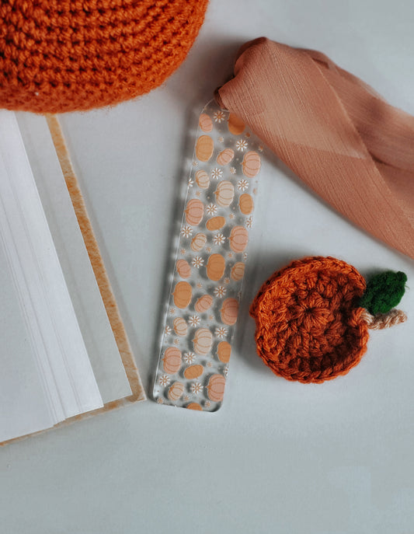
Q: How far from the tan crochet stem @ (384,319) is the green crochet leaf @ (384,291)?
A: 13 millimeters or so.
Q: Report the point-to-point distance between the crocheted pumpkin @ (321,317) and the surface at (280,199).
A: 62 millimeters or so.
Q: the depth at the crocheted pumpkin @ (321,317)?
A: Somewhere near 364 millimeters.
